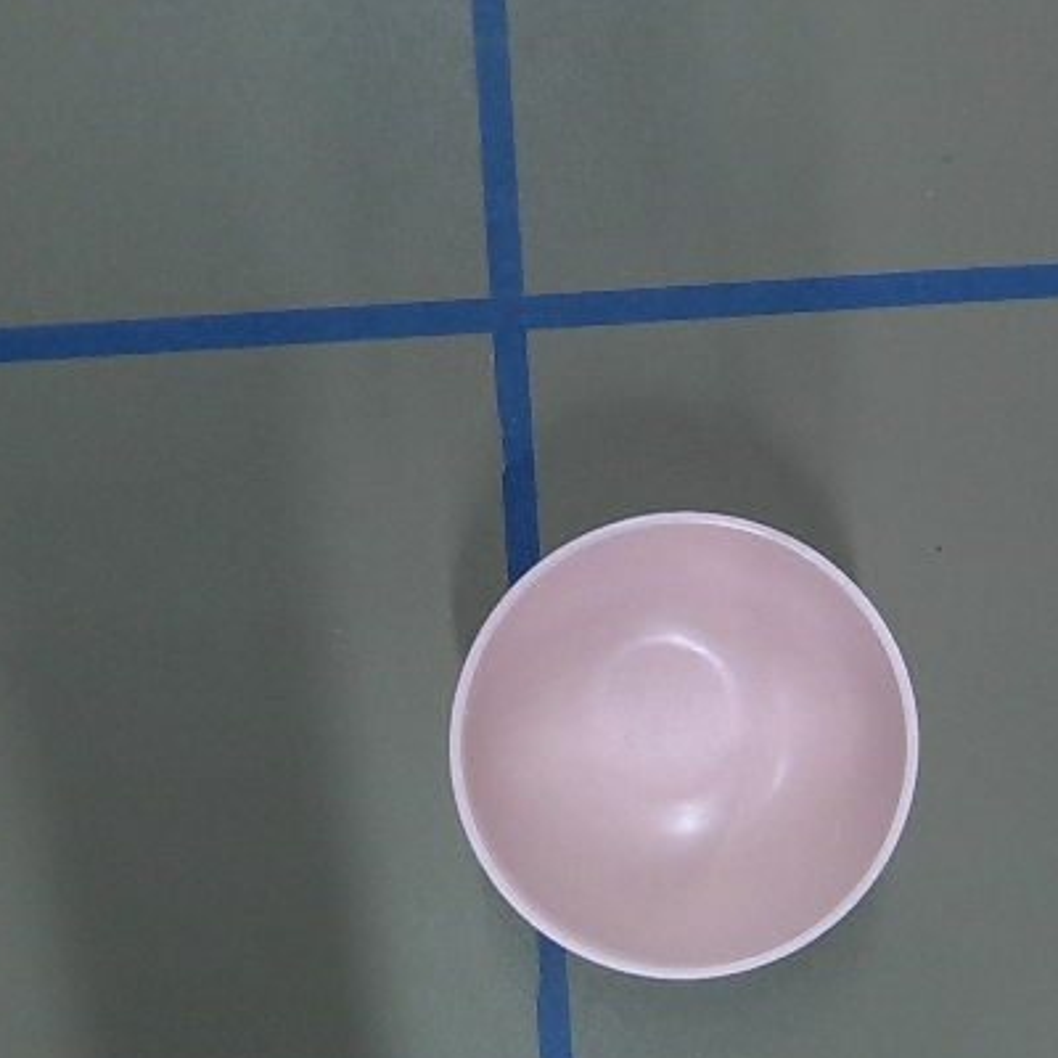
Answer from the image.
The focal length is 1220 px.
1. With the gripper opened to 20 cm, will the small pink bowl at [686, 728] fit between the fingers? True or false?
true
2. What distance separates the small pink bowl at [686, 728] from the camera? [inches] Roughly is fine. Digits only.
14
